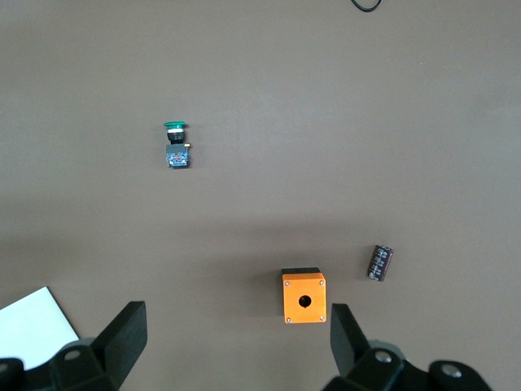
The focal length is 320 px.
Give me the fingertip distance to the green cap at pixel <176, 124>. (in centimeters) Reply in plain English.
roughly 44.8cm

